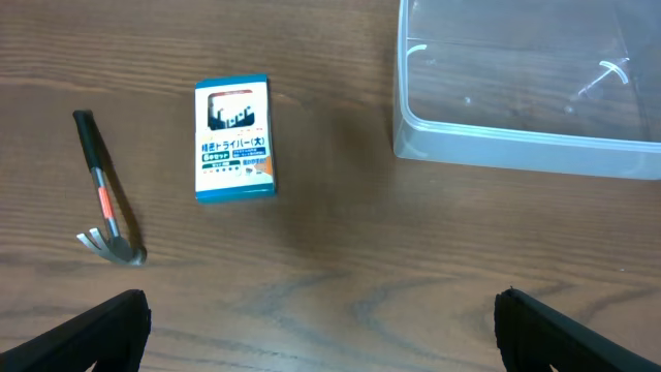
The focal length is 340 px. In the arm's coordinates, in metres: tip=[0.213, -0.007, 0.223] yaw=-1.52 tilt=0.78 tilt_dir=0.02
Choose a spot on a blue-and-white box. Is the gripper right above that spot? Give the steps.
Blue-and-white box: at (234, 175)
Where the gripper would land: (322, 300)
Offset right in the picture ~ -0.088 m
Offset up in the picture ~ 0.117 m
Picture right, in the arm's axes = (cos(yaw), sin(yaw)) = (cos(-1.52), sin(-1.52)) = (0.051, -0.999)
Picture up, in the arm's axes = (-sin(yaw), cos(yaw)) = (0.999, 0.051)
Move = offset right * picture right + offset up * picture up = -0.088 * (0.051, -0.999) + 0.117 * (0.999, 0.051) = (0.112, 0.094) m
Goal = tip + move = (0.213, -0.007) + (0.112, 0.094) = (0.325, 0.087) m
Length of the move = sqrt(0.112**2 + 0.094**2) = 0.146 m
Lined up (within 0.02 m)? 0.146 >= 0.02, so no
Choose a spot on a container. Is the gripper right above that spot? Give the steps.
Container: at (529, 76)
Where the gripper would land: (322, 300)
Offset right in the picture ~ 0.243 m
Offset up in the picture ~ 0.255 m
Picture right, in the arm's axes = (cos(yaw), sin(yaw)) = (cos(-1.52), sin(-1.52)) = (0.051, -0.999)
Picture up, in the arm's axes = (-sin(yaw), cos(yaw)) = (0.999, 0.051)
Move = offset right * picture right + offset up * picture up = 0.243 * (0.051, -0.999) + 0.255 * (0.999, 0.051) = (0.267, -0.230) m
Goal = tip + move = (0.213, -0.007) + (0.267, -0.230) = (0.480, -0.237) m
Length of the move = sqrt(0.267**2 + (-0.230)**2) = 0.352 m
Lined up (within 0.02 m)? 0.352 >= 0.02, so no
